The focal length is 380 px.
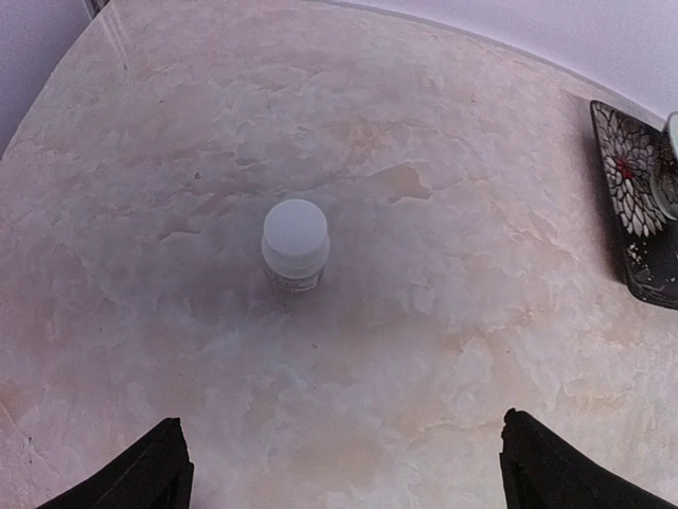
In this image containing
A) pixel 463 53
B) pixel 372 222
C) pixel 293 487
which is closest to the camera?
pixel 293 487

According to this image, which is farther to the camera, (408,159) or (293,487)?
(408,159)

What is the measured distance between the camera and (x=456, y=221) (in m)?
0.24

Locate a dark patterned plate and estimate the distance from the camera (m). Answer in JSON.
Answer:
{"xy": [636, 212], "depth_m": 0.258}

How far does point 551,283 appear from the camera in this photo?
235 millimetres

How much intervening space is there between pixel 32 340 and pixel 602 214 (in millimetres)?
439

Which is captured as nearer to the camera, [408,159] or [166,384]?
[166,384]

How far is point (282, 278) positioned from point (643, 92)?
49.2 cm

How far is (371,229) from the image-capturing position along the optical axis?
0.762ft

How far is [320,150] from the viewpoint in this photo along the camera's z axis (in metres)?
0.25

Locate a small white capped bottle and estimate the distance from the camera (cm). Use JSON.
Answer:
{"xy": [295, 247], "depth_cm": 16.1}

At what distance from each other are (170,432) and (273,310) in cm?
12.5

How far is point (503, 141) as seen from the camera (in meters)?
0.27

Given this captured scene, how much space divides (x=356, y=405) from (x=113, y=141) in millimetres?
246

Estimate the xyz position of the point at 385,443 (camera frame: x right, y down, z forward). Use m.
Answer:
(0.025, 0.106, 0.191)

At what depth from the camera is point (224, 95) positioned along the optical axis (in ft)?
0.84

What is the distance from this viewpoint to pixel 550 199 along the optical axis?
0.847ft

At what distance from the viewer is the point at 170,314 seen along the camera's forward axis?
0.660 ft

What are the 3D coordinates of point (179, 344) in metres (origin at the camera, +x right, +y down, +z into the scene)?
(-0.092, 0.051, 0.197)
